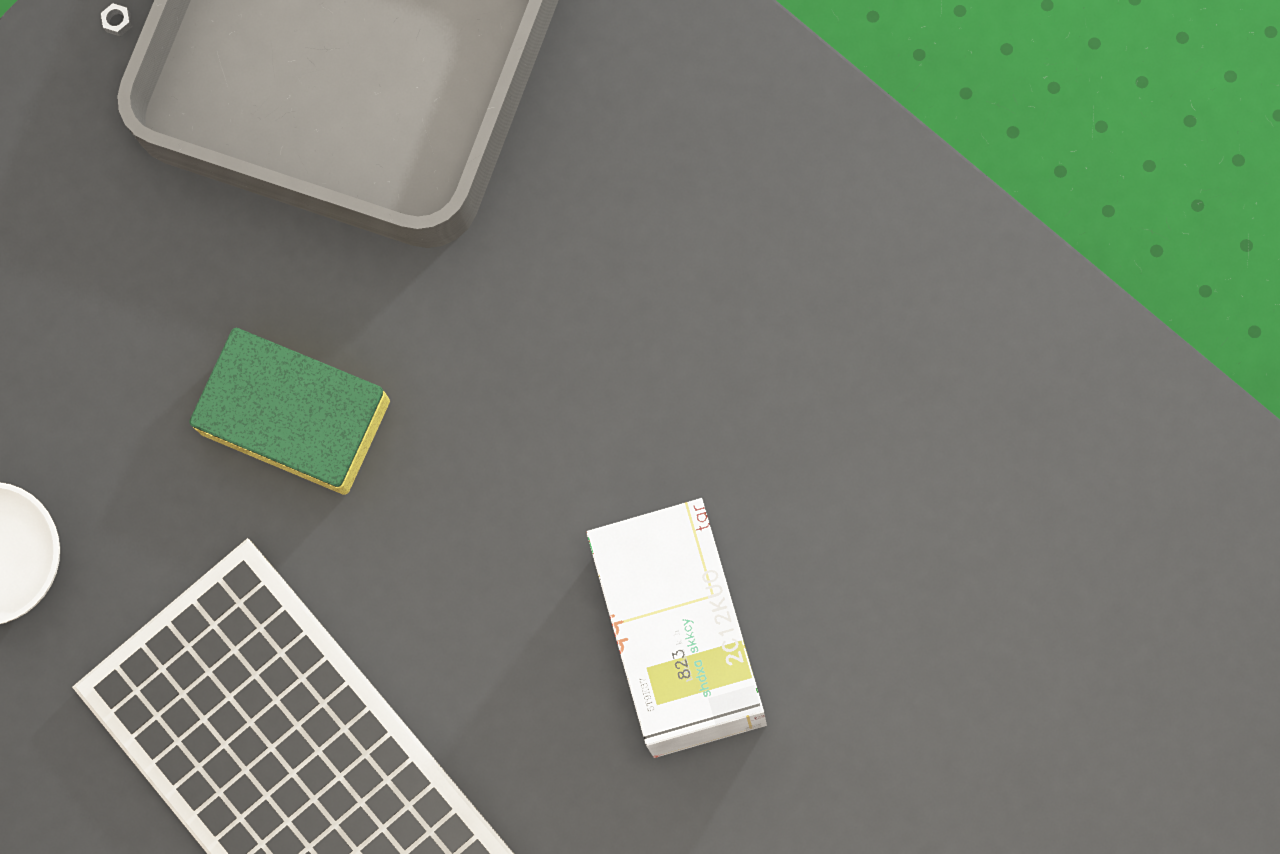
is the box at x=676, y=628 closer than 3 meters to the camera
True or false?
True

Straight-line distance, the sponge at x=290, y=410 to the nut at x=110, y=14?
Approximately 0.28 meters

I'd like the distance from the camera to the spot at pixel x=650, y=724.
Approximately 1.50 meters

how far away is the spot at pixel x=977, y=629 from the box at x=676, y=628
Approximately 0.18 meters

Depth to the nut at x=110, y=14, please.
Approximately 1.68 meters

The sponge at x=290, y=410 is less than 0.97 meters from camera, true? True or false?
False

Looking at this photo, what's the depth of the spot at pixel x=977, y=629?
Approximately 1.57 meters

